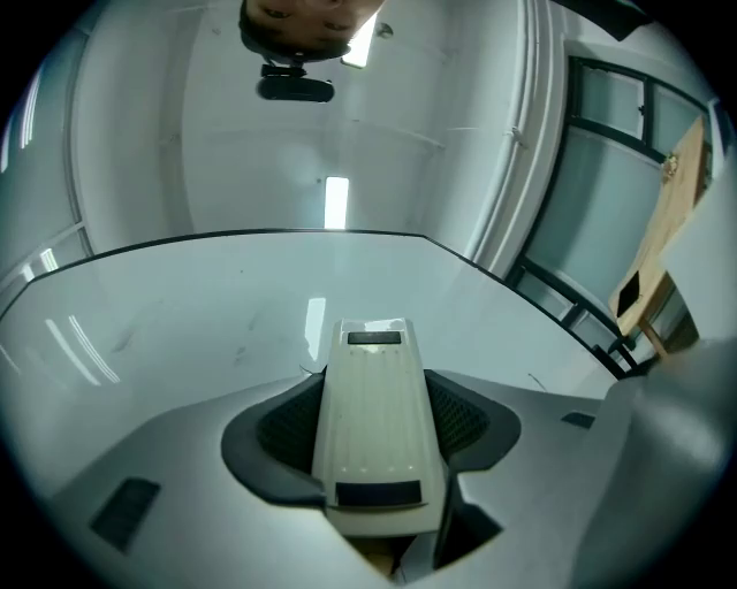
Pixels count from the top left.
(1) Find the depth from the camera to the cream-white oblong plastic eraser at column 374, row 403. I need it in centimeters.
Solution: 6.8
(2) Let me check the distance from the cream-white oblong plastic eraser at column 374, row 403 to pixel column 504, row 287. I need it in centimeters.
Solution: 41.8
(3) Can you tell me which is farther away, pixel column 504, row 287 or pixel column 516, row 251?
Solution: pixel column 516, row 251
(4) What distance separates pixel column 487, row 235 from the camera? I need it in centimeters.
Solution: 136.4
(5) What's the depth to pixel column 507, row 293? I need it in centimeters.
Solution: 31.4
